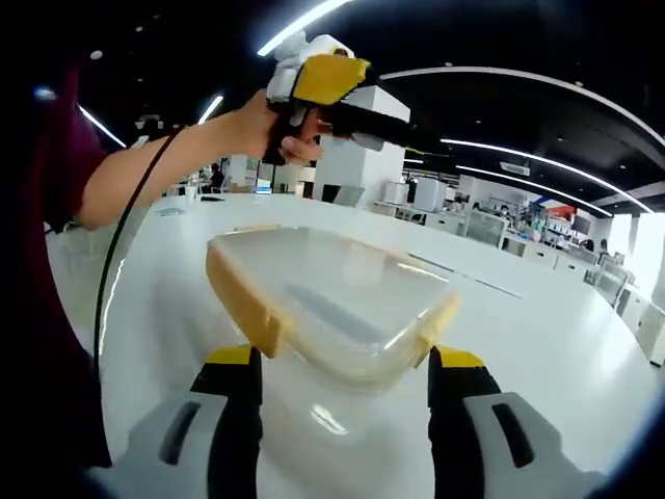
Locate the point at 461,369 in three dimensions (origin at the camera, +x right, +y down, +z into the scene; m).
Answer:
(0.052, 0.051, 0.077)

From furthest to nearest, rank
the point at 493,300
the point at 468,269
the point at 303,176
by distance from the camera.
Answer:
1. the point at 303,176
2. the point at 468,269
3. the point at 493,300

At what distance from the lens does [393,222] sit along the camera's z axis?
1.012 metres

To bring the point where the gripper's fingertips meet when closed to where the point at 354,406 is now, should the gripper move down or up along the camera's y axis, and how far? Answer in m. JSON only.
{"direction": "down", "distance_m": 0.053}

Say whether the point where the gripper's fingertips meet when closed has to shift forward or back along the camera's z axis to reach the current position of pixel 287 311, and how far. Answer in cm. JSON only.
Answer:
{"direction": "back", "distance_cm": 3.0}

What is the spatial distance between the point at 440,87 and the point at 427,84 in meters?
0.202

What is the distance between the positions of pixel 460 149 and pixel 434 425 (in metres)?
6.059

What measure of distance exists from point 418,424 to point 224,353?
132mm

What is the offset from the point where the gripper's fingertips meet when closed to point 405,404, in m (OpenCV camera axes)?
(0.034, 0.057, 0.003)

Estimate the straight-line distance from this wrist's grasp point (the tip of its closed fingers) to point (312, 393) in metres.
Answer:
0.059

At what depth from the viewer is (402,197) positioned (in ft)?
9.419

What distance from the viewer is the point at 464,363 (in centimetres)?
8.1

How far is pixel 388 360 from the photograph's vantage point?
0.081 m

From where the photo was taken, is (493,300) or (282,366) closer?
(282,366)

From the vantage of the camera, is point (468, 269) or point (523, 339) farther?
point (468, 269)

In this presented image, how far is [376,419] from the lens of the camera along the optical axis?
11.8cm

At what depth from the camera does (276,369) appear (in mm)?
152

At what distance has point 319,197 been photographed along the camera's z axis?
3.587m

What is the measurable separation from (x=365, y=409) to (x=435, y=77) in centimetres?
359.1

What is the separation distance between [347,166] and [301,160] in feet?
10.314

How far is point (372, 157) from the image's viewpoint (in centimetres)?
298.4

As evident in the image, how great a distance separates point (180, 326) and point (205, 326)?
0.093ft

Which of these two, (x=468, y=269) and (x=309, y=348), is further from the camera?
(x=468, y=269)

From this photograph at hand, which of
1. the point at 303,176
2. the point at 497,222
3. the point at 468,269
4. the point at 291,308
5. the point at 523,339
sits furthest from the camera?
the point at 303,176

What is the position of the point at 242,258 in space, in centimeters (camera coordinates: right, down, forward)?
(-7.3, 0.3, 14.6)

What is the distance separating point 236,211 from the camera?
817 mm

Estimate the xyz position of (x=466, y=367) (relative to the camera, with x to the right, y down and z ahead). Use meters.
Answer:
(0.054, 0.051, 0.078)
